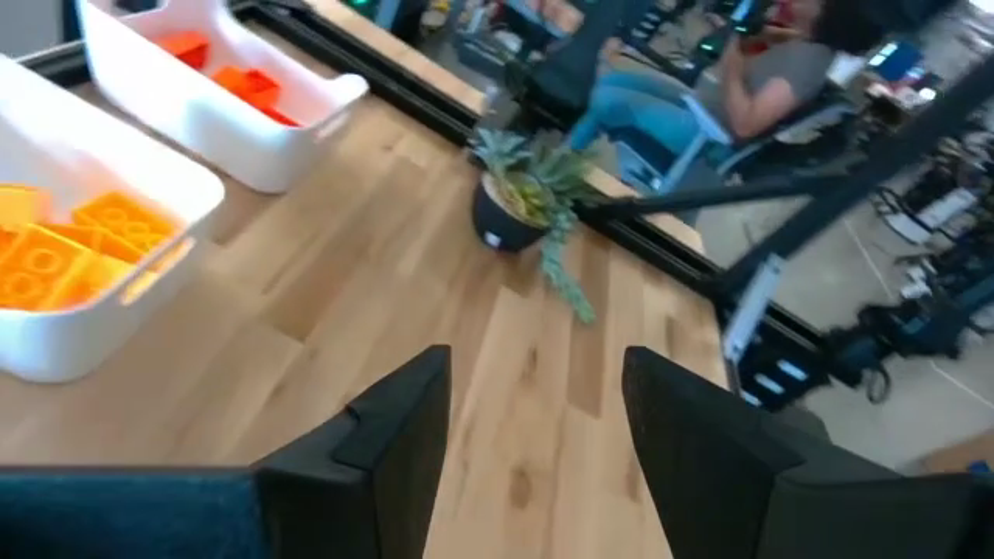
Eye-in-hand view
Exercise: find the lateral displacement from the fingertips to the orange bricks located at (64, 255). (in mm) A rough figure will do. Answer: 261 left
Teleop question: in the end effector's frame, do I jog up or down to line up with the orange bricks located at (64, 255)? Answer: down
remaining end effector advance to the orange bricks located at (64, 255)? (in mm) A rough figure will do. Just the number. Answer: 177
